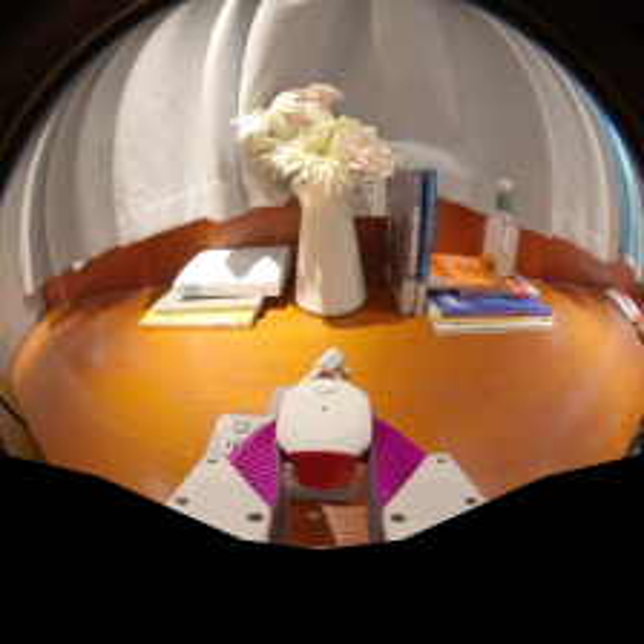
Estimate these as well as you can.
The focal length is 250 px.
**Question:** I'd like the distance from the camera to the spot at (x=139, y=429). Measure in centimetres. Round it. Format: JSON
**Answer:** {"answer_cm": 24}

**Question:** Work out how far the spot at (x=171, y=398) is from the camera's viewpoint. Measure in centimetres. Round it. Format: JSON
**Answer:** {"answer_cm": 29}

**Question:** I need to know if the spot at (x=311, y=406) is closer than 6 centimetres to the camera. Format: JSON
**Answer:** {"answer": false}

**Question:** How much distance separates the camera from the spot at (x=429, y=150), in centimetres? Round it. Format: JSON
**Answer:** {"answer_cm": 40}

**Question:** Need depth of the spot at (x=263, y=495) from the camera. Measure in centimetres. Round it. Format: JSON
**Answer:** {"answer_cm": 7}

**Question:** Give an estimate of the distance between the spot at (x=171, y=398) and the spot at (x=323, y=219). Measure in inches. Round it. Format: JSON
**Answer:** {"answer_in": 13}

